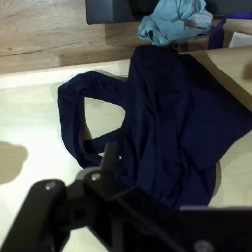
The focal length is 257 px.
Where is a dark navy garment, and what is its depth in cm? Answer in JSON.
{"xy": [161, 122], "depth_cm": 34.3}
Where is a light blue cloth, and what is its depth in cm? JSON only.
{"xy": [177, 22], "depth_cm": 61.5}
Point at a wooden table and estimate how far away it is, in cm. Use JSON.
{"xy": [31, 115], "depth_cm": 42.3}
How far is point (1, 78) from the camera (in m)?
0.425
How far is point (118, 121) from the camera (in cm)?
41.3
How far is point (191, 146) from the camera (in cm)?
36.0
